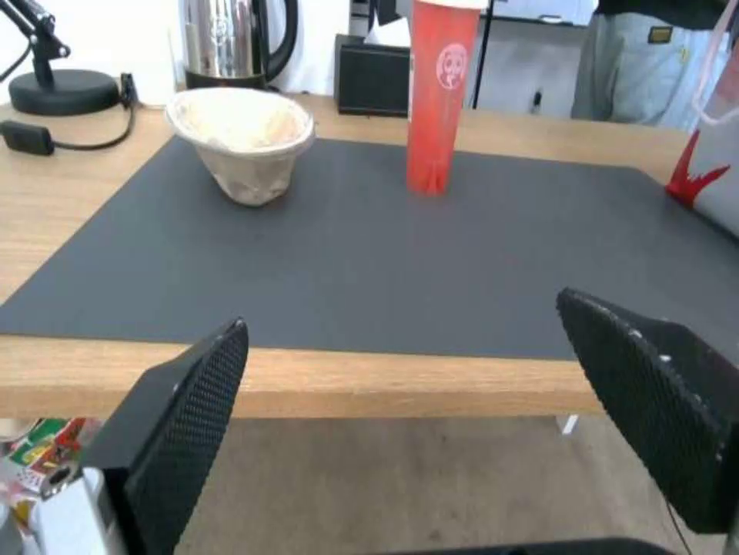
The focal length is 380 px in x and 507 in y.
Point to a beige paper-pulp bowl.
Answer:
(242, 139)

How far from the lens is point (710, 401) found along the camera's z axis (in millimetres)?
70

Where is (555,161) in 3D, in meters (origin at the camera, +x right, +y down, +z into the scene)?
(0.332, -0.161, 0.654)

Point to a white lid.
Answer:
(453, 3)

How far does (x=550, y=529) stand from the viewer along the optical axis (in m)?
1.016

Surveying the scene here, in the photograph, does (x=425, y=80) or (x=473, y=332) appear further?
(x=425, y=80)

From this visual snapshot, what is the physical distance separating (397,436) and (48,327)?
98.7 cm

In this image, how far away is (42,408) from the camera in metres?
0.255

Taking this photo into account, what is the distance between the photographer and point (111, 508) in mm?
65

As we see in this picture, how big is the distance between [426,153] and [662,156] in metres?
0.585

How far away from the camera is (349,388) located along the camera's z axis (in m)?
0.267

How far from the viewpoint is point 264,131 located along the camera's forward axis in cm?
50.2

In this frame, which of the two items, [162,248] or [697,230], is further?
[697,230]

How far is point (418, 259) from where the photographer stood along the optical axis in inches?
15.37

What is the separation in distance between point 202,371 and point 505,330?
28.5cm

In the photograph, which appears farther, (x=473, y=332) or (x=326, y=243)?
(x=326, y=243)

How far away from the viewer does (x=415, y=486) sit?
1.048 metres

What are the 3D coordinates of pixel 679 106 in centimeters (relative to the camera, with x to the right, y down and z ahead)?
(89.8, -38.1, 106.5)

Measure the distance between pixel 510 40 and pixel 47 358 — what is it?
3.264 meters
